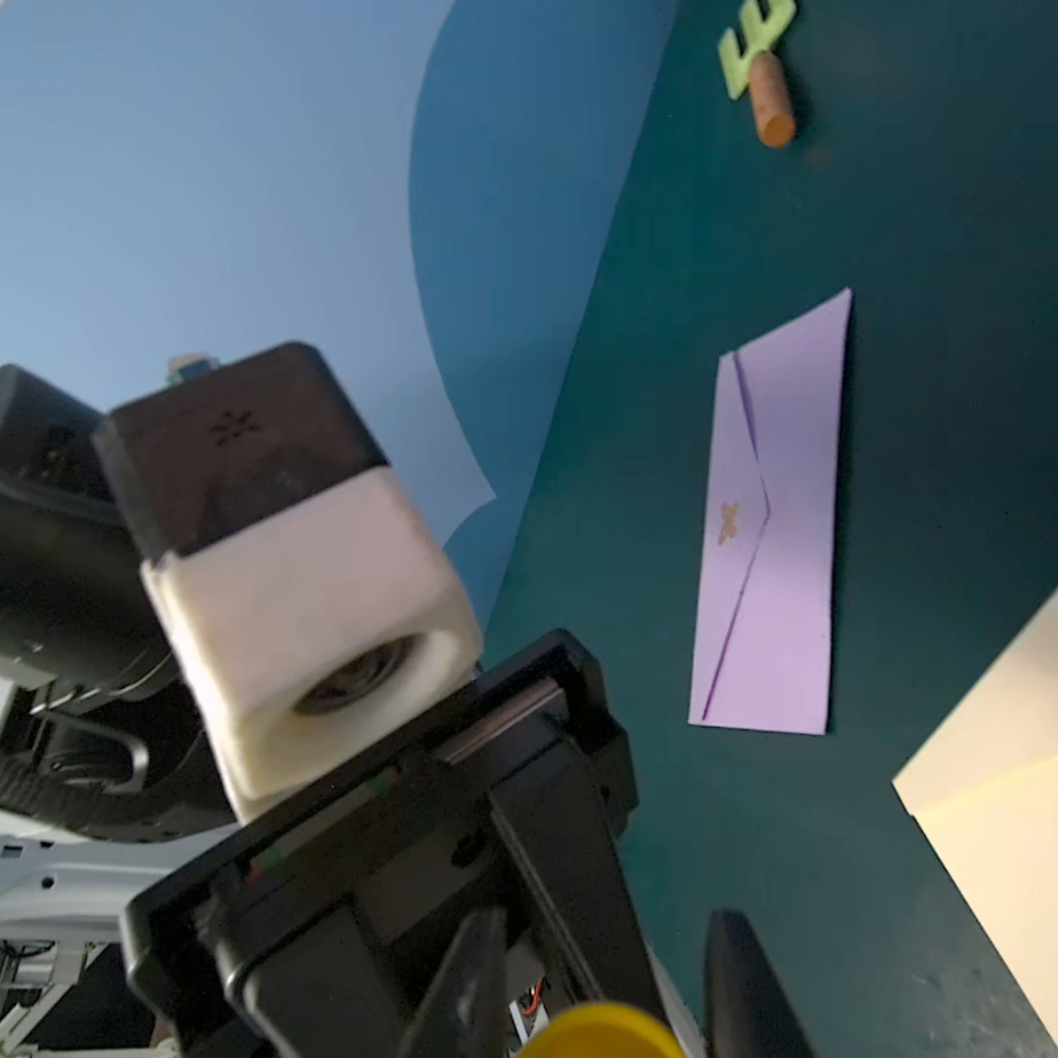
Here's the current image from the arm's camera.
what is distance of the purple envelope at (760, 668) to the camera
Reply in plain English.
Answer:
In this image, the depth of the purple envelope at (760, 668) is roughly 40.9 centimetres.
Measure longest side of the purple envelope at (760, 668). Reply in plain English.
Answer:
The physical length of the purple envelope at (760, 668) comes to roughly 22.0 centimetres.
